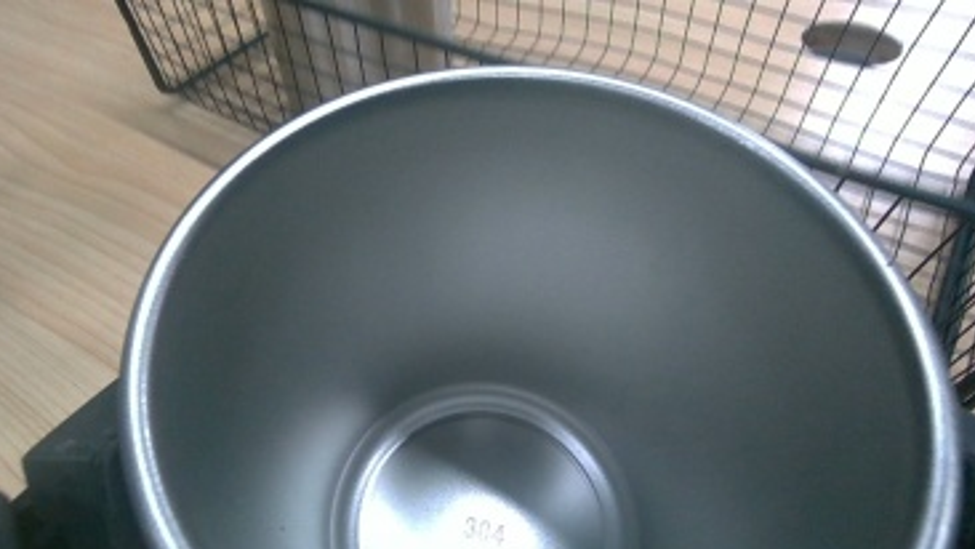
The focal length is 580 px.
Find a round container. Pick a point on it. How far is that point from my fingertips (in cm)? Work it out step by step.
Where the fingertips would meet: pixel (492, 353), depth ~ 11.2 cm
Round container: pixel (536, 390), depth ~ 12.4 cm
Ahead = object depth - fingertip depth = 12.4 - 11.2 = 1.2 cm
Right of the fingertips ~ 1.0 cm
Down from the fingertips ~ 0.9 cm
Straight-line distance = sqrt(ahead**2 + right**2 + down**2) = sqrt(1.2**2 + 1.0**2 + 0.9**2) = 1.8 cm
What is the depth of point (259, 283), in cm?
8.5
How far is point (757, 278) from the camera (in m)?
0.085
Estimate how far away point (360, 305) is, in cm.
10.0
